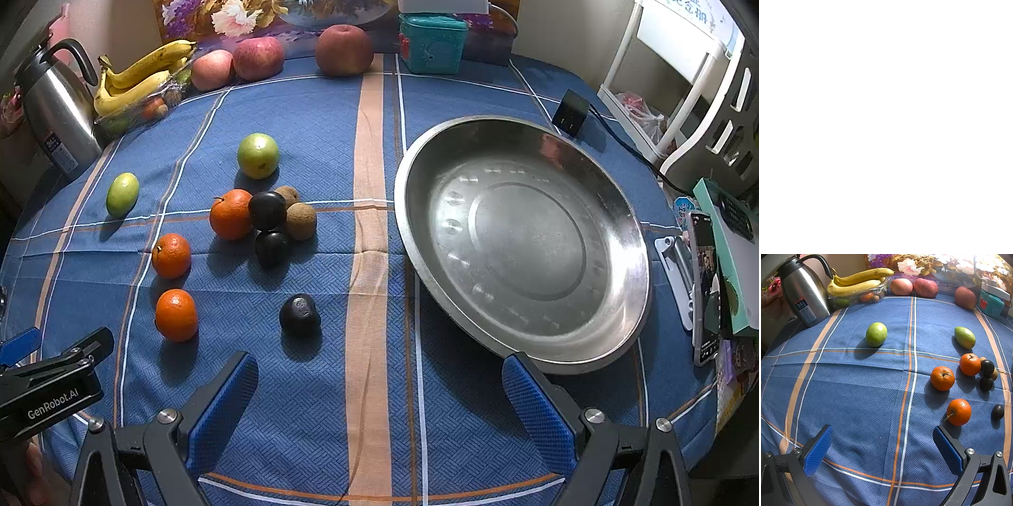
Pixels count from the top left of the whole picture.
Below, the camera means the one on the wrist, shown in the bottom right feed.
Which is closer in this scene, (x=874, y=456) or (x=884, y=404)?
(x=874, y=456)

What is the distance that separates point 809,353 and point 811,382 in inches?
3.56

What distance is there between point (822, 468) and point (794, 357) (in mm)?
285

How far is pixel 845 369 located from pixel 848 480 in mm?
186

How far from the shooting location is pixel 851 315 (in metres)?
0.289

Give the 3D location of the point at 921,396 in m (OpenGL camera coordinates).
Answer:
(0.050, -0.024, -0.168)

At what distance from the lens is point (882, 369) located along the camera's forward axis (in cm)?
19.6

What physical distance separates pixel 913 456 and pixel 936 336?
0.219 meters

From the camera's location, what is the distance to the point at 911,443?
0.464ft

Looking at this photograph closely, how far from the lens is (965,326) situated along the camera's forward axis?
22.3 cm

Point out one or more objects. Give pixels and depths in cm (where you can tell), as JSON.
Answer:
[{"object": "blue checked tablecloth", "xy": [860, 390], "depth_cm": 18.5}, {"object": "steel kettle", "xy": [802, 291]}, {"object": "plastic box", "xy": [854, 299], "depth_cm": 29.8}]

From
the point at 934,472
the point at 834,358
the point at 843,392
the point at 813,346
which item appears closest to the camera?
the point at 934,472

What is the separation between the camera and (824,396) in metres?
0.188

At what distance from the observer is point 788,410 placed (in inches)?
7.24

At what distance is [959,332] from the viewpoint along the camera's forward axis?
0.610 ft

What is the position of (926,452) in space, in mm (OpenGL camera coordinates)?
(54, -96, -133)

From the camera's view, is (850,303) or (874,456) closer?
(874,456)

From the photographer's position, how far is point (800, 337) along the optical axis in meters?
0.292
